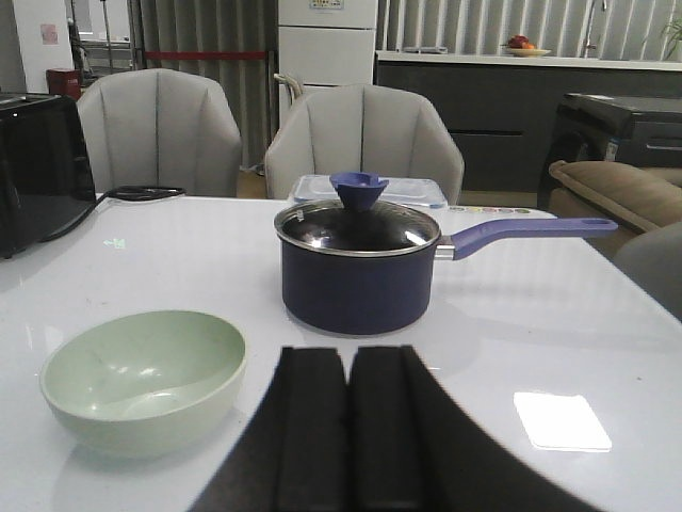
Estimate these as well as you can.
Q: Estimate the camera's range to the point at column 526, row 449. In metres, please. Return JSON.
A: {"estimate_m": 0.380}
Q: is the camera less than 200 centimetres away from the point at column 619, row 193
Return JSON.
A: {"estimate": true}
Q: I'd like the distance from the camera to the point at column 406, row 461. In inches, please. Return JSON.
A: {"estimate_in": 3.3}
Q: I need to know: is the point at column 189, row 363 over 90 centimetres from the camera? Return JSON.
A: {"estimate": false}
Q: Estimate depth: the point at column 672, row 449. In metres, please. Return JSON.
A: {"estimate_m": 0.386}
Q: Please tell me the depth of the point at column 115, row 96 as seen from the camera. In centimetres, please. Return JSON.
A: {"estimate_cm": 153.2}
